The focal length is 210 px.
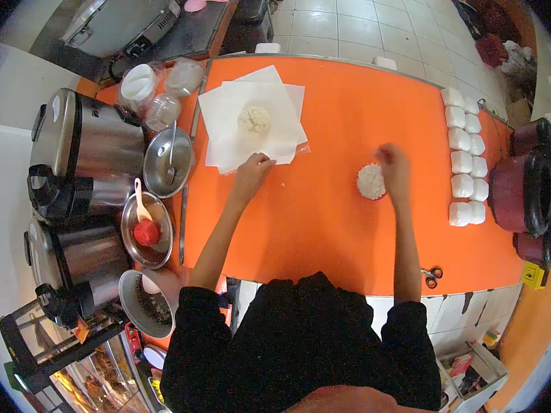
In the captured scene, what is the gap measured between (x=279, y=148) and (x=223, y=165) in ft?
0.513

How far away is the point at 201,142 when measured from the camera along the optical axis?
0.567m

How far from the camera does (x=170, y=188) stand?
0.594 meters

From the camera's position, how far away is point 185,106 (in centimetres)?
57.1

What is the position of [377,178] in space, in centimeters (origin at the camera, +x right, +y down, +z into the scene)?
(24.5, -6.7, 46.3)

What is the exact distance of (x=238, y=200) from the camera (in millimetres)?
448

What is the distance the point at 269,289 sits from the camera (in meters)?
0.435

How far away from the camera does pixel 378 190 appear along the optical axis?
467 mm

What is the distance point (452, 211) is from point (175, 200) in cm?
83.4

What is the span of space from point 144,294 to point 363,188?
79.0 cm

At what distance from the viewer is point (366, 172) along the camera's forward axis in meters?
0.465

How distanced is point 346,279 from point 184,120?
0.679m

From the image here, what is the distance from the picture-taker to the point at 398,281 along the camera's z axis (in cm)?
35.6

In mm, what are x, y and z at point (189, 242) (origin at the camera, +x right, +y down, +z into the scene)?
(-262, 111, 600)

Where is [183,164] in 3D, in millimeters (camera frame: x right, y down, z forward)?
(-279, -129, 593)

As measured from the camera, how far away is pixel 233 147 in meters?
0.549

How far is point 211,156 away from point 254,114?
0.544 feet
